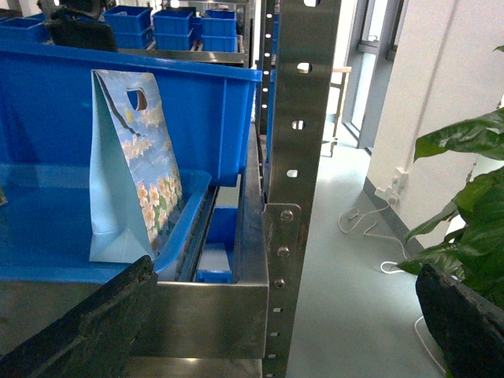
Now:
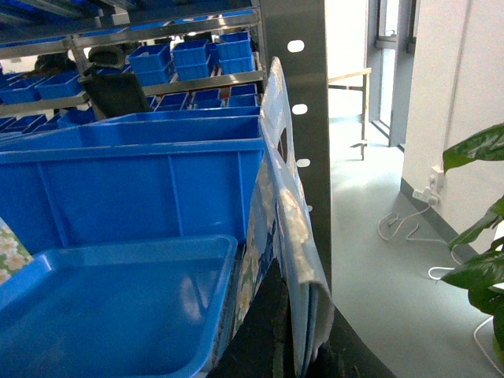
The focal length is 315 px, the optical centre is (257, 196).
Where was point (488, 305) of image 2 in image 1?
hidden
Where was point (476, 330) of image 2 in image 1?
[416, 321]
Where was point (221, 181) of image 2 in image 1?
[202, 110]
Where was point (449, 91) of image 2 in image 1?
[422, 95]
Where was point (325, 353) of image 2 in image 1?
on the gripper
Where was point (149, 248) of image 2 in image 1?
hidden
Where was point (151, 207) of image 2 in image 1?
hidden
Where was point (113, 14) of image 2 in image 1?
out of view
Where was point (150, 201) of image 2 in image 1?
hidden
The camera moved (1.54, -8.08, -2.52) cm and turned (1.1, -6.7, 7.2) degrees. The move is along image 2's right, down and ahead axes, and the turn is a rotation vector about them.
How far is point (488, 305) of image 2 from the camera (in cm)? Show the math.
Same point in image 1: hidden, so can't triangulate
Depth ≈ 100.9 cm
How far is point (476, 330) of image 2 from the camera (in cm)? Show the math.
Same point in image 1: (416, 321)
Lens distortion: small
Corrected for the turn = (416, 321) rotated by (-1.1, 6.7, -7.2) degrees = (483, 312)
Shift in y = 312 - 330 = -18 px
Pixels from centre = 312 - 196 = 116 px
Depth = (focal length * move down - pixels from centre * move ahead) / shift = (315 * (-8.08) - 116 * (-2.52)) / (-18) = (-2545.2 - (-292.32)) / (-18) = -2252.88 / (-18) = 125.2 cm
